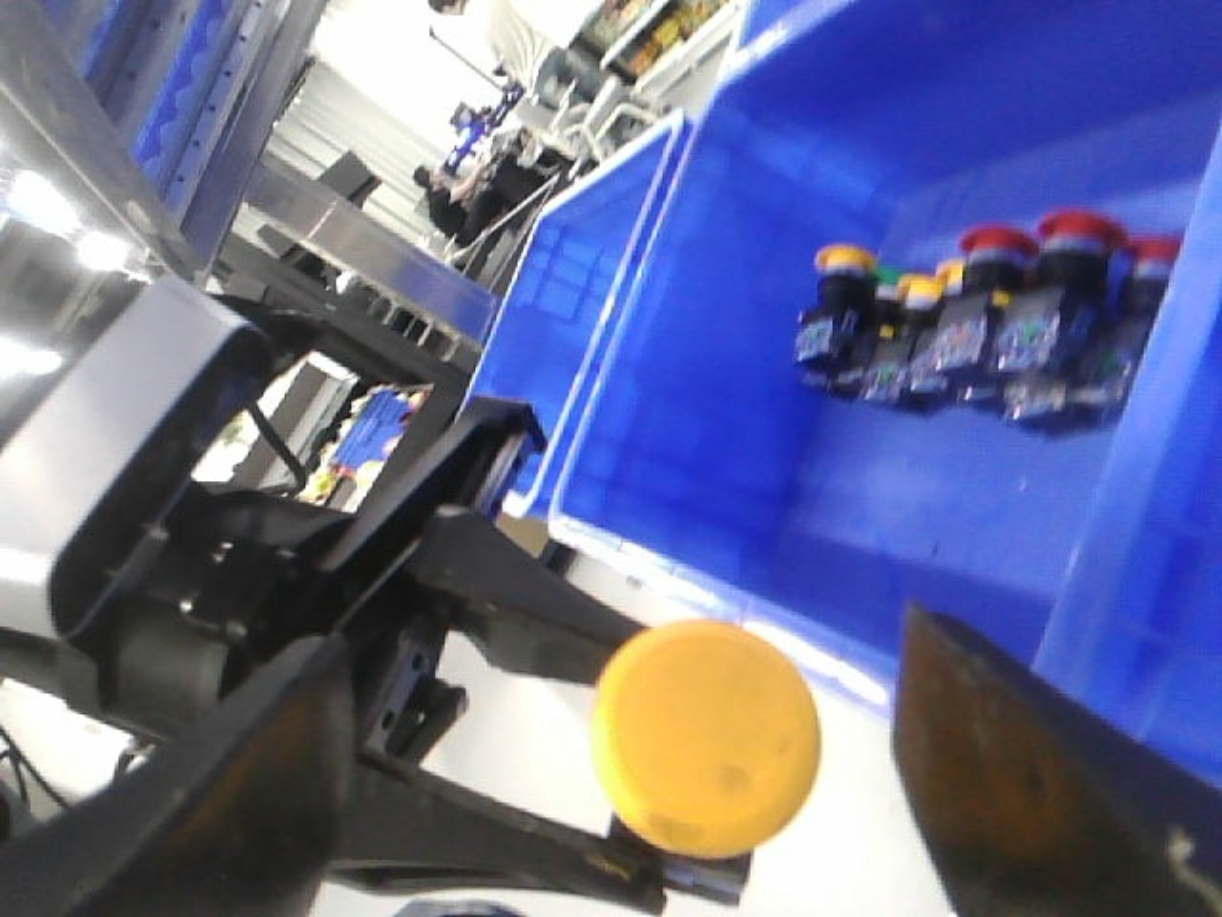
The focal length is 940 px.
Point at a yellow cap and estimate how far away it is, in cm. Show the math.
Pixel: (707, 721)
Opposite edges: (706, 621), (706, 856)
Apparent size = 856 − 621 = 235 px
Real size ≈ 3.8 cm
Depth = focal length × real size / apparent size = 940 × 3.8 / 235 = 15.2 cm
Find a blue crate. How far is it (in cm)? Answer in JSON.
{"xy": [898, 125], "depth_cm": 58.3}
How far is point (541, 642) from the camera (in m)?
0.221
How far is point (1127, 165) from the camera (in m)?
0.489
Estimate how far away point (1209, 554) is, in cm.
22.5
